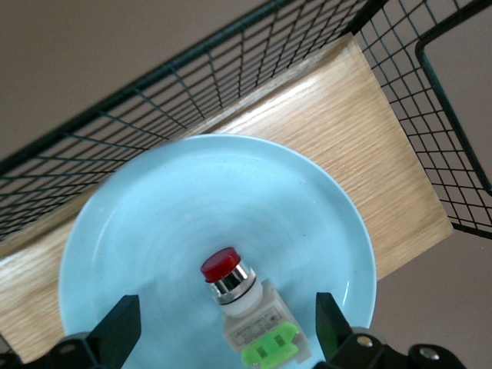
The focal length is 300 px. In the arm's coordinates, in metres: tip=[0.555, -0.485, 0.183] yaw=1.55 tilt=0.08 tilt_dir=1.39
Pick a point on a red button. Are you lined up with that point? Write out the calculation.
Red button: at (224, 260)
Where the gripper would land: (229, 299)
Error right in the image ≈ -0.002 m
Error up in the image ≈ 0.021 m
Image right, in the arm's axes = (cos(yaw), sin(yaw)) = (cos(1.55), sin(1.55)) = (0.021, 1.000)
Image up, in the arm's axes = (-sin(yaw), cos(yaw)) = (-1.000, 0.021)
Move = error right * image right + error up * image up = -0.002 * (0.021, 1.000) + 0.021 * (-1.000, 0.021) = (-0.021, -0.002) m
Goal = tip + move = (0.555, -0.485) + (-0.021, -0.002) = (0.534, -0.487) m
Distance to move = sqrt((-0.021)^2 + (-0.002)^2) = 0.021 m
Lined up (within 0.02 m)? 0.021 >= 0.02, so no
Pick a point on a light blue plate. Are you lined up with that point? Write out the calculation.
Light blue plate: at (198, 195)
Where the gripper would land: (229, 299)
Error right in the image ≈ -0.018 m
Error up in the image ≈ 0.056 m
Image right, in the arm's axes = (cos(yaw), sin(yaw)) = (cos(1.55), sin(1.55)) = (0.021, 1.000)
Image up, in the arm's axes = (-sin(yaw), cos(yaw)) = (-1.000, 0.021)
Move = error right * image right + error up * image up = -0.018 * (0.021, 1.000) + 0.056 * (-1.000, 0.021) = (-0.056, -0.017) m
Goal = tip + move = (0.555, -0.485) + (-0.056, -0.017) = (0.499, -0.502) m
Distance to move = sqrt((-0.056)^2 + (-0.017)^2) = 0.059 m
Lined up (within 0.02 m)? 0.059 >= 0.02, so no
